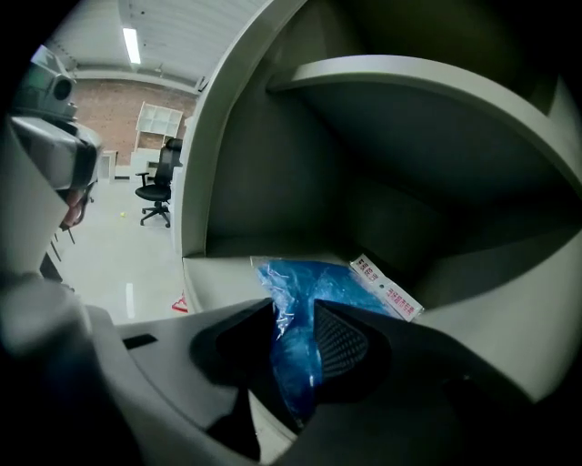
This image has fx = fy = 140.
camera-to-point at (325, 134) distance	8.1 in
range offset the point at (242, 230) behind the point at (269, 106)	2.8 in
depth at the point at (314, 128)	7.2 in
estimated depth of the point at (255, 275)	5.6 in
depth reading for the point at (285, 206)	9.2 in
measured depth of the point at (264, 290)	5.2 in
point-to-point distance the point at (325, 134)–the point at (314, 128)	1.3 in
